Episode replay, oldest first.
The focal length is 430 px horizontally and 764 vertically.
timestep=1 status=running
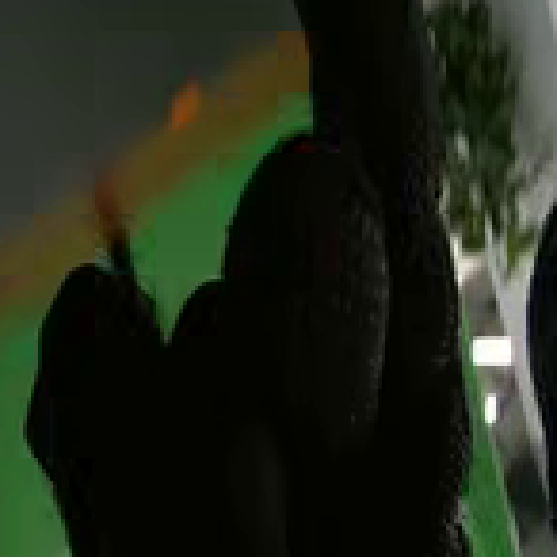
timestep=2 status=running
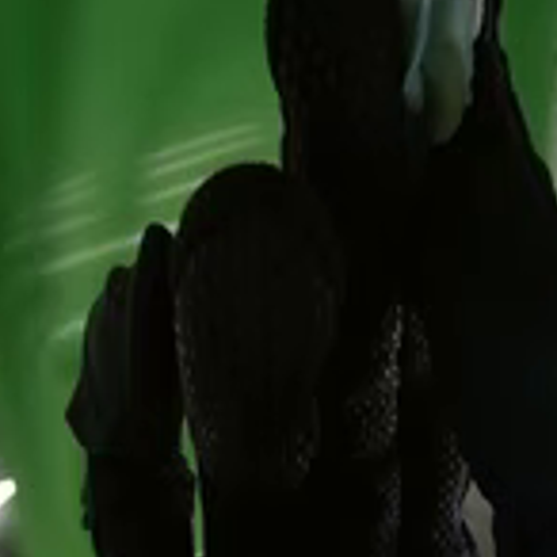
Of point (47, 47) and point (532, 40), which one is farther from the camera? Point (532, 40) is more distant.
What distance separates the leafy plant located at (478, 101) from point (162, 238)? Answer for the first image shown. roughly 1.85 m
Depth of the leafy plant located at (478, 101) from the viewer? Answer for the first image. That's 2.34 m.
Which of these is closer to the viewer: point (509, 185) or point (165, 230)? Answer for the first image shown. It's point (165, 230).
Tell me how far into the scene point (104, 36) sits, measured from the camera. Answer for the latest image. I'd say 1.12 m.
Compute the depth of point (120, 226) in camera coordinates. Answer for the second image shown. Somewhere near 1.21 m.
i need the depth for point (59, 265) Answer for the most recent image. Around 1.20 m.
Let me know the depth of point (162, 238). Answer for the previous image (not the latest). Roughly 1.23 m from the viewpoint.
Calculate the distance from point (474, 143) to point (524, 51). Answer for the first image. It's about 0.34 m.
